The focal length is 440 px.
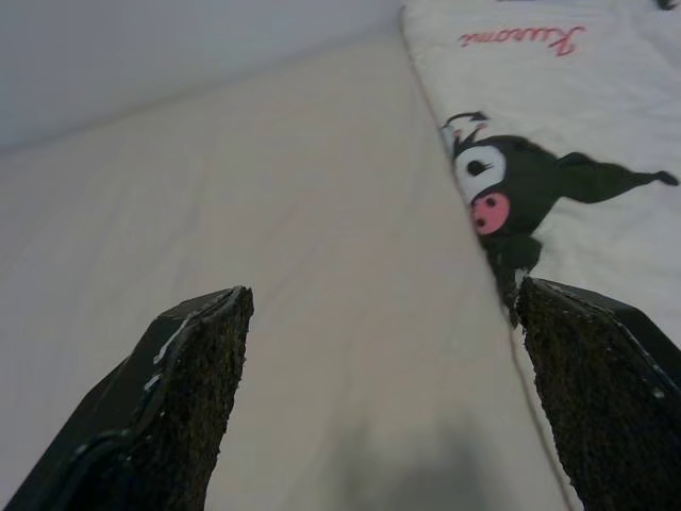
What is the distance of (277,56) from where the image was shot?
0.84m

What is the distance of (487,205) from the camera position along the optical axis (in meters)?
0.39

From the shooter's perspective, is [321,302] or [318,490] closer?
[318,490]

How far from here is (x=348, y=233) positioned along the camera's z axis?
0.46 m

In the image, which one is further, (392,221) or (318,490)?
(392,221)

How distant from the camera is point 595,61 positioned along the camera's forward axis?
477 mm

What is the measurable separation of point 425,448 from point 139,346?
287 mm

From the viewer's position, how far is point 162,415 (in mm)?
62

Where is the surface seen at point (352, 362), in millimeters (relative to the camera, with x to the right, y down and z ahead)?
(8, 91, 366)

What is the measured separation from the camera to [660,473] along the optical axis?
0.06 metres

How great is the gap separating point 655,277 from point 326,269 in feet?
0.89

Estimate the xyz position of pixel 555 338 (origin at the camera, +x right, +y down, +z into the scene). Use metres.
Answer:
(0.043, 0.017, 0.087)

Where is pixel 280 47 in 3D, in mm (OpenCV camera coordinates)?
(-122, -399, 828)

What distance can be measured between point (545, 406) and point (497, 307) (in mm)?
281

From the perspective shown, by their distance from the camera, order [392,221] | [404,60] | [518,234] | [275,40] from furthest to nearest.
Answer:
[275,40], [404,60], [392,221], [518,234]

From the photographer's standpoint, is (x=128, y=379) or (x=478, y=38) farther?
(x=478, y=38)

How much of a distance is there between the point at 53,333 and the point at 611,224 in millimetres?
551

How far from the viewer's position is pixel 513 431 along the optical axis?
0.993ft

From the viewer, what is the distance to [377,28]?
813 millimetres

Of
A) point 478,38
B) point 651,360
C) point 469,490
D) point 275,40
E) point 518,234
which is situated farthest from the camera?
point 275,40

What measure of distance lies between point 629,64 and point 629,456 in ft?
1.74

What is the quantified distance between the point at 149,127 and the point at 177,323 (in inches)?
33.03

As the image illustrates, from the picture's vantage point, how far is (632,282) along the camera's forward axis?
303 millimetres
